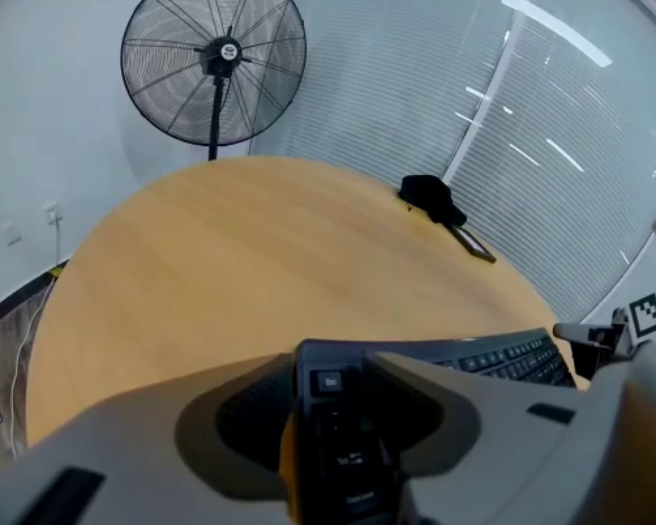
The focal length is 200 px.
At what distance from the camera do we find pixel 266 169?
380 mm

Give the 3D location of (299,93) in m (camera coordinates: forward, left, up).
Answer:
(0.786, 0.142, 0.833)

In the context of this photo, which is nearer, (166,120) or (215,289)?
(215,289)

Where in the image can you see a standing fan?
(214, 54)

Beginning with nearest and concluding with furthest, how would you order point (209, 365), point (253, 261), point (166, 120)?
point (209, 365), point (253, 261), point (166, 120)

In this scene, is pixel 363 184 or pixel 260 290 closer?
pixel 260 290

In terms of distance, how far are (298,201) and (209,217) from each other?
141 mm

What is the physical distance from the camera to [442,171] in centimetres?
69.2

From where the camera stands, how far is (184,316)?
11.4 centimetres

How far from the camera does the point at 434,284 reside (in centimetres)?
25.2

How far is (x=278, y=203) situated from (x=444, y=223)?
478mm

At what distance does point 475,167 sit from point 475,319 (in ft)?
2.350

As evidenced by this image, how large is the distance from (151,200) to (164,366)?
0.205 metres

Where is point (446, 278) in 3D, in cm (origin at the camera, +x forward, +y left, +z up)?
(27.6, -18.3, -2.6)

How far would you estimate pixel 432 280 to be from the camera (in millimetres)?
257

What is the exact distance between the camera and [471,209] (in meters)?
0.701

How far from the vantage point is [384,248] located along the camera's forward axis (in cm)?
27.6

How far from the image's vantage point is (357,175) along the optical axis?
61.3 cm
